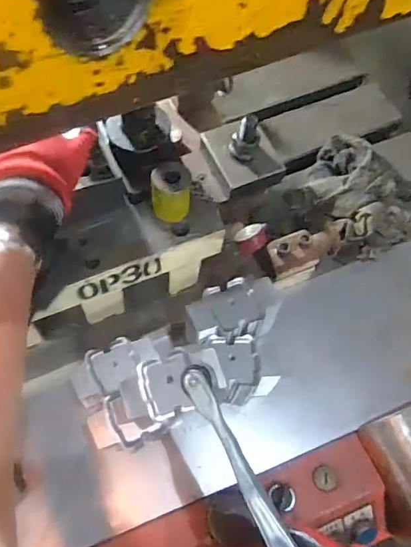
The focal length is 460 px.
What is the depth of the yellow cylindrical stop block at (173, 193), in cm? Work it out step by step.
Edges: (170, 161), (170, 225)
Real size ≈ 6.7 cm
Size in the image = 225 − 161 = 64 px
Distance = focal length × real size ÷ size in the image = 460 × 6.7 ÷ 64 = 48.2 cm
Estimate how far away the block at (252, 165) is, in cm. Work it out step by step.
Edges: (228, 123), (259, 190)
Real size ≈ 9.8 cm
Size in the image = √((259 − 228)² + (190 − 123)²) = 74 px
Distance = focal length × real size ÷ size in the image = 460 × 9.8 ÷ 74 = 60.9 cm
